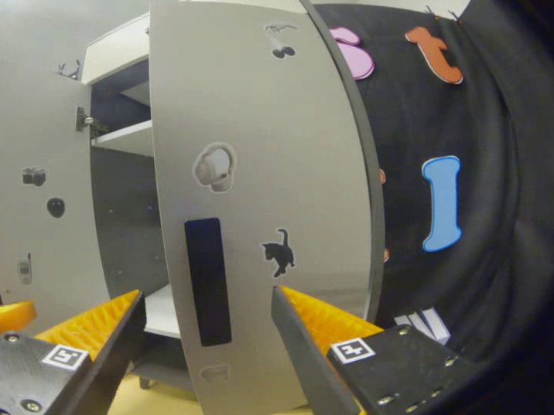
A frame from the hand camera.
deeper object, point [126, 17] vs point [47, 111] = Point [126, 17]
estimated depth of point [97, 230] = 38.8cm
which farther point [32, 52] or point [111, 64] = Point [32, 52]
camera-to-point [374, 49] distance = 59.2cm
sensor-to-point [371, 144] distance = 31.8cm
